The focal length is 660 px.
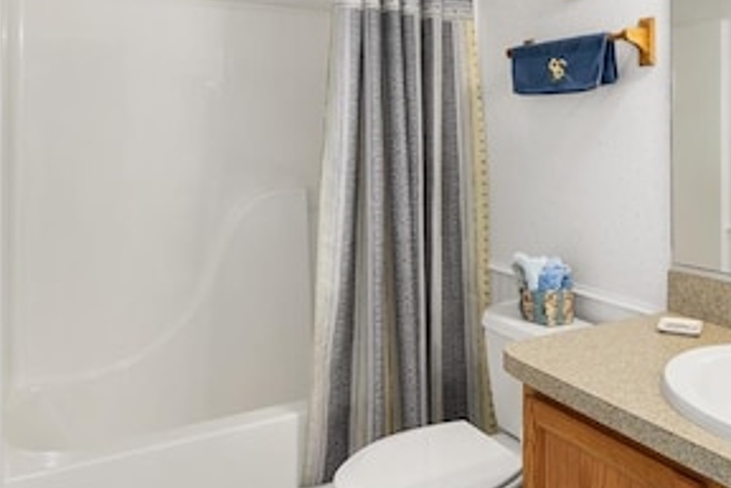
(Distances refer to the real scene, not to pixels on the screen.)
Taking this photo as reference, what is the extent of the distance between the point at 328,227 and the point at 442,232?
39 cm

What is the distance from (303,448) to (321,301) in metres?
0.47

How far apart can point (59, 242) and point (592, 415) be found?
6.77 feet

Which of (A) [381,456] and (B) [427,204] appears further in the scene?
(B) [427,204]

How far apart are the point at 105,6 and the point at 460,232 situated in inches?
61.0

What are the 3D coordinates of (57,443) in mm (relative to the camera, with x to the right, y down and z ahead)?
(-1040, 659, 2531)

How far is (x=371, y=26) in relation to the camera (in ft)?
6.67

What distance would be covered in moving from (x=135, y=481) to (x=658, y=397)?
1493mm

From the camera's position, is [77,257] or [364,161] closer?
[364,161]

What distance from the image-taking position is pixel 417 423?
2215 millimetres

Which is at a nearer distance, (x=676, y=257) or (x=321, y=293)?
(x=676, y=257)

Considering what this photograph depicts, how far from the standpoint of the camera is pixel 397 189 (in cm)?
211

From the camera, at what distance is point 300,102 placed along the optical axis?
2.80 m

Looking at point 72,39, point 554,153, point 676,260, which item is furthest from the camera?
point 72,39

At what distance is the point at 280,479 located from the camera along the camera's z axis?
2.20 metres

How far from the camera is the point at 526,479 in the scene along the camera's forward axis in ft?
4.37

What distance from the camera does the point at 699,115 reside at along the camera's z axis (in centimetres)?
151

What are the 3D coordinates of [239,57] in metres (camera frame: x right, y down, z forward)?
(-0.50, -0.78, 2.68)

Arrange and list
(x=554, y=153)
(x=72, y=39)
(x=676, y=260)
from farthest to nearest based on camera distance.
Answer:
(x=72, y=39)
(x=554, y=153)
(x=676, y=260)

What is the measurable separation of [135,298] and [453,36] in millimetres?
1548

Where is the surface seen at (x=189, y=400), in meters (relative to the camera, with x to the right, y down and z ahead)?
(-0.66, 0.58, 2.75)

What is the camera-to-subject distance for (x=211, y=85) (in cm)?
267

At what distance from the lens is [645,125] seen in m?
1.63
